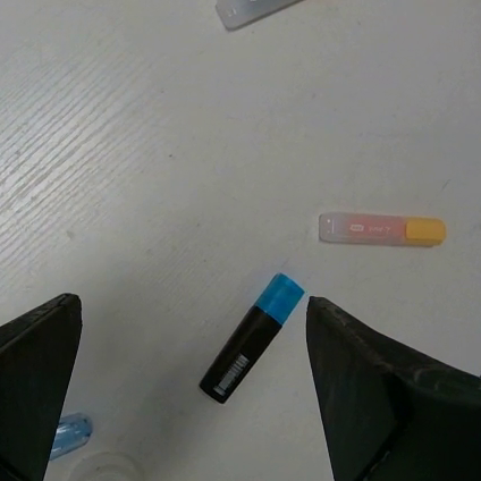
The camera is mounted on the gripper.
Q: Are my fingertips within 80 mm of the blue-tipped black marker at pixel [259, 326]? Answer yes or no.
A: no
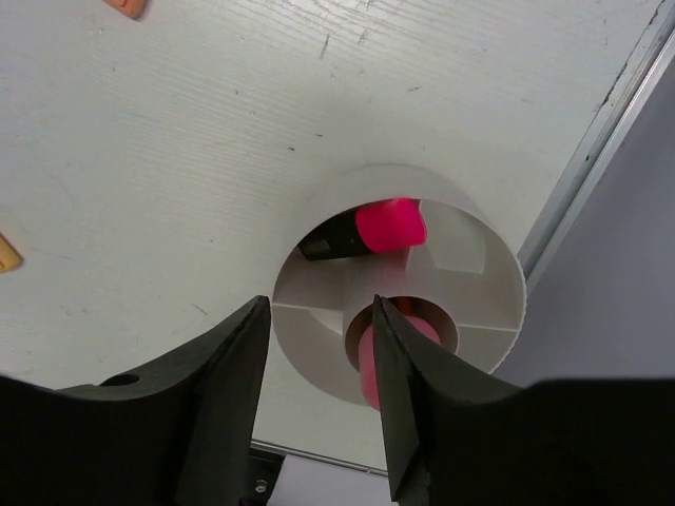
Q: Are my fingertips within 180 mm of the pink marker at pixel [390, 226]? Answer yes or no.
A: yes
